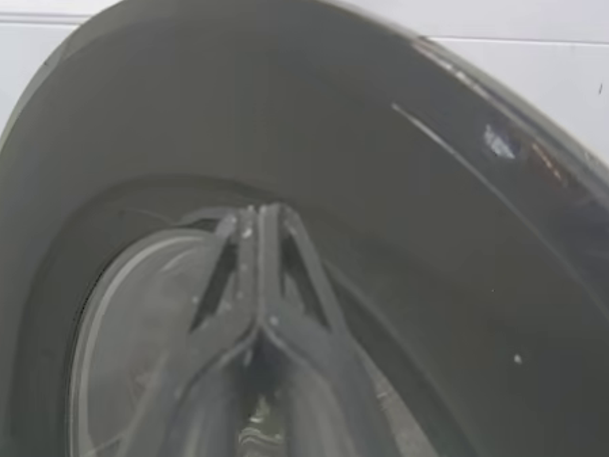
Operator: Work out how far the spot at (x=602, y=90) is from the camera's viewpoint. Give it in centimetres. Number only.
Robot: 45.9
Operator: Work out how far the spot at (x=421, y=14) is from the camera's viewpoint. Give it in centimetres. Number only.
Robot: 44.5
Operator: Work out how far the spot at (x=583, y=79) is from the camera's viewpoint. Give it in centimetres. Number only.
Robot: 45.7
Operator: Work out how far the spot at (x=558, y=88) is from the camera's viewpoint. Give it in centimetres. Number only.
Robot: 45.6
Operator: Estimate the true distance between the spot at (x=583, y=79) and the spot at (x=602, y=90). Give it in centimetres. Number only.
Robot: 1.5
